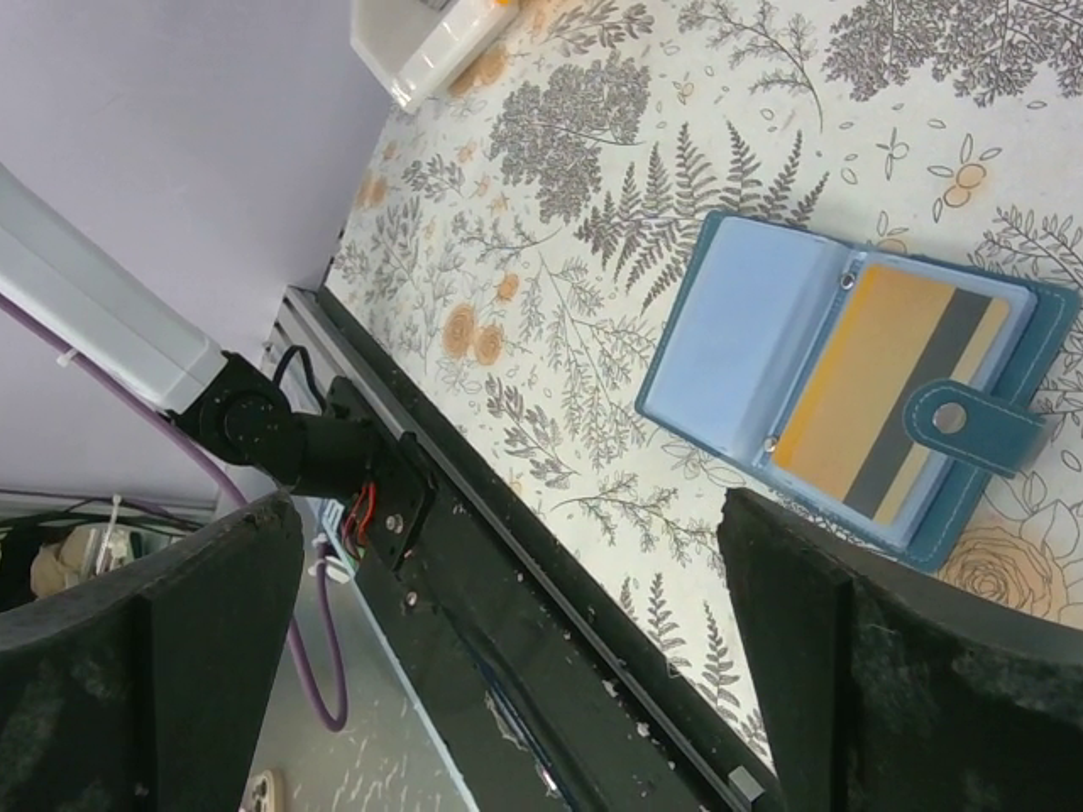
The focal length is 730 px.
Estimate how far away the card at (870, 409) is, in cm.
25.8
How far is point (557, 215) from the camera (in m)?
0.450
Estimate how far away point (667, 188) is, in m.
0.381
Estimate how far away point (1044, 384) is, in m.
0.235
